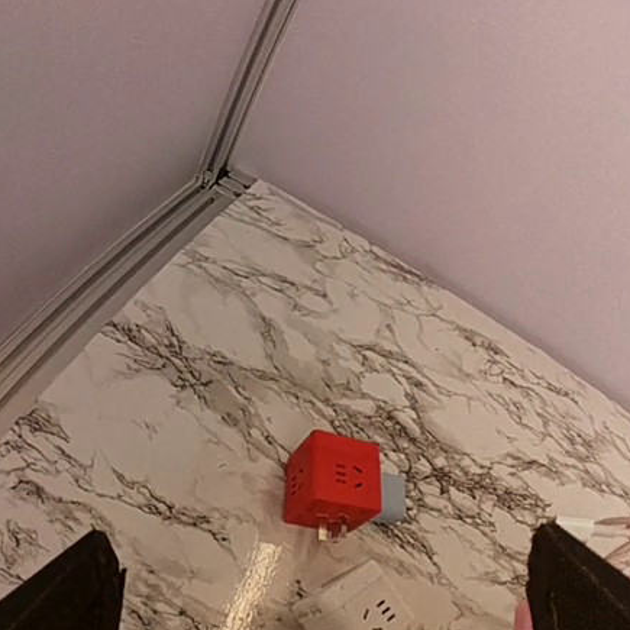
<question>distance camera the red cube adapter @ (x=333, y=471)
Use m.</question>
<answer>About 0.348 meters.</answer>
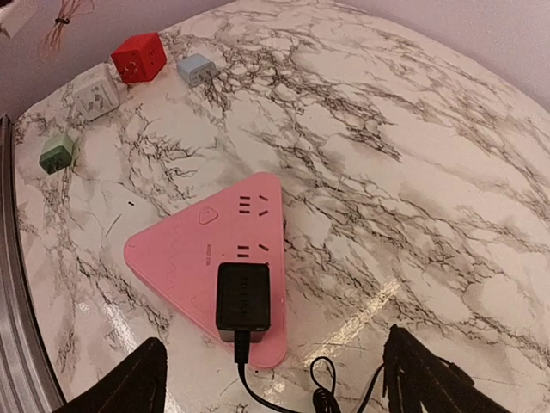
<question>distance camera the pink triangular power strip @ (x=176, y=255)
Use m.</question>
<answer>About 0.195 meters.</answer>
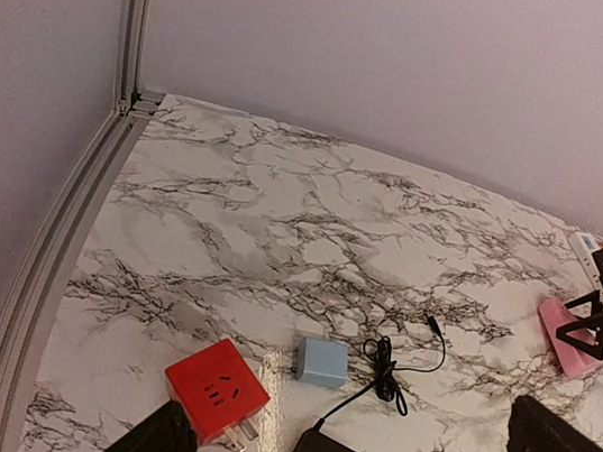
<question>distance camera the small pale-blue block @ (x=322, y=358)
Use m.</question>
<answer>About 0.333 meters.</answer>
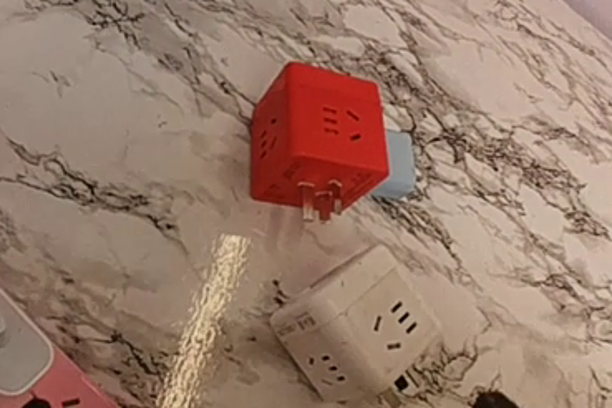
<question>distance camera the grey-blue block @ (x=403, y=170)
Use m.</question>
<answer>About 0.340 meters.</answer>
